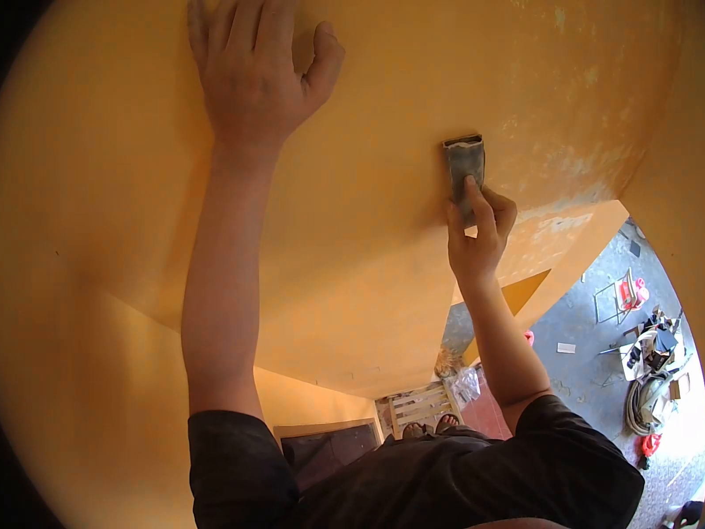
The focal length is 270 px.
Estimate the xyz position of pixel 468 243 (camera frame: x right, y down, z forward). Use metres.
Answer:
(0.137, -0.025, 0.302)

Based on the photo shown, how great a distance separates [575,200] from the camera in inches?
14.10

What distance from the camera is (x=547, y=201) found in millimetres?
348

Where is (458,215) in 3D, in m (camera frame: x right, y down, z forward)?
(0.127, -0.060, 0.307)

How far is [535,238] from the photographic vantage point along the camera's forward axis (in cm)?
54.9

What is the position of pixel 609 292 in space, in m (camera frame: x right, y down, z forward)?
(3.710, 0.446, 2.595)

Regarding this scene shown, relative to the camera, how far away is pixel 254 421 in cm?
23.8

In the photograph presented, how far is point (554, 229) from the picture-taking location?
0.531 metres

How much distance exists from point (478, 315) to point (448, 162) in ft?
0.666

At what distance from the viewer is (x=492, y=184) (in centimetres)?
29.8

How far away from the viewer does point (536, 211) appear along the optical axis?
0.366 meters

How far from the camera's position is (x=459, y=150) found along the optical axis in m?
0.236

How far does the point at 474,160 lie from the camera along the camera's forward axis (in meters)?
0.249

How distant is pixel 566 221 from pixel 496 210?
1.427 ft
